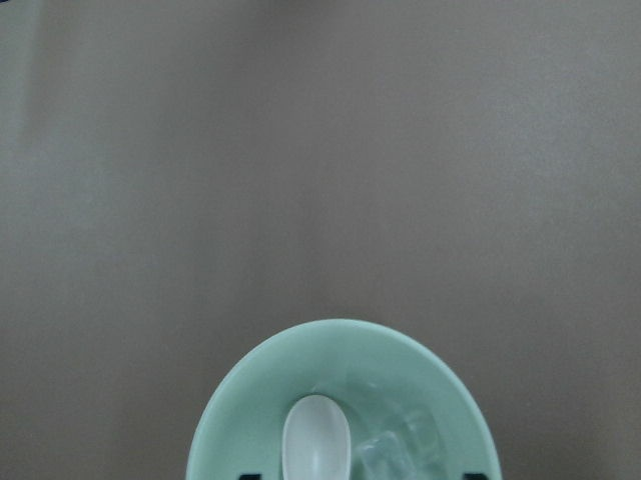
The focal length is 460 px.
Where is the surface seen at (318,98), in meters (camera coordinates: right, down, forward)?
(-0.002, -0.105, 0.346)

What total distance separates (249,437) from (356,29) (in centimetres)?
30.4

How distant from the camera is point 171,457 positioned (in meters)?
0.264

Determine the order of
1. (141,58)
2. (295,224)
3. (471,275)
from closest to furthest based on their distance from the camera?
(471,275), (295,224), (141,58)

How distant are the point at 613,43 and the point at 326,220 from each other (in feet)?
0.731

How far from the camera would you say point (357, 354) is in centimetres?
22.3

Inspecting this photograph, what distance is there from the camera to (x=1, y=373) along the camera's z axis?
316mm

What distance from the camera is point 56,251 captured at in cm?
34.9

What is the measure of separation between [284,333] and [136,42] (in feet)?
1.132

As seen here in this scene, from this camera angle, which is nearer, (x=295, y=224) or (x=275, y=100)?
(x=295, y=224)

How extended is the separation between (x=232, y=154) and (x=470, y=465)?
25.4cm

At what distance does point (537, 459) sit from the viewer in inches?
8.65

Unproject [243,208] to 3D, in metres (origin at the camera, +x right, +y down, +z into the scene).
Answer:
(-0.054, -0.021, 0.323)

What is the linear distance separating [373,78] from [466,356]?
0.683ft

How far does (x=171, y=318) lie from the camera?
301 millimetres

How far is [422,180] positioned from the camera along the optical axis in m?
0.297

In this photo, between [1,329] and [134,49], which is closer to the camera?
[1,329]

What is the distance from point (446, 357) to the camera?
9.81 inches

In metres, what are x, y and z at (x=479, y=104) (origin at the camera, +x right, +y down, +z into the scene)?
(0.105, -0.090, 0.310)

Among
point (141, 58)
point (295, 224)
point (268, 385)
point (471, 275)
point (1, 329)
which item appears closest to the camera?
point (268, 385)

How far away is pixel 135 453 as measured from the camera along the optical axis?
271 mm

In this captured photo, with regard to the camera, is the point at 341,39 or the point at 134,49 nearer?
the point at 341,39

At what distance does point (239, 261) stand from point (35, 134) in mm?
250
